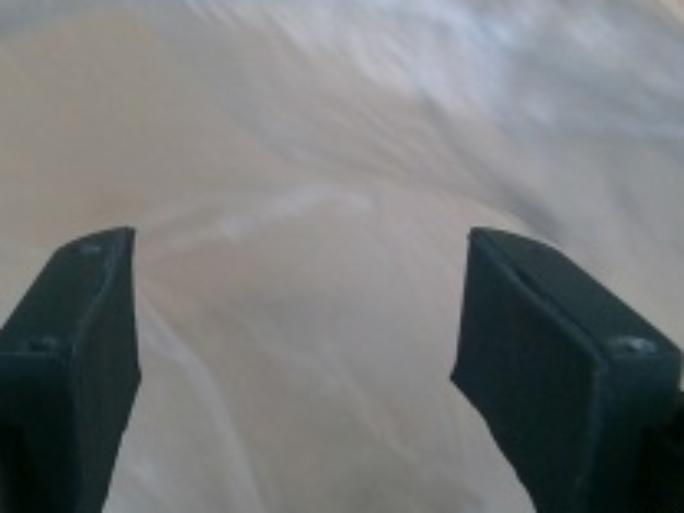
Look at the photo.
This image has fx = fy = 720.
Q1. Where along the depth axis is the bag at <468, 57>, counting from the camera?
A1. 25.2 centimeters

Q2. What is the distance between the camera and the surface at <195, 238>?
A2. 24.1 centimeters

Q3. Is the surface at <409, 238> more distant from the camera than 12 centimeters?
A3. yes

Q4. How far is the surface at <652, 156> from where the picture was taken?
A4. 24.5 centimeters

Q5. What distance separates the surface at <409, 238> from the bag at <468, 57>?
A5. 6.7 centimeters

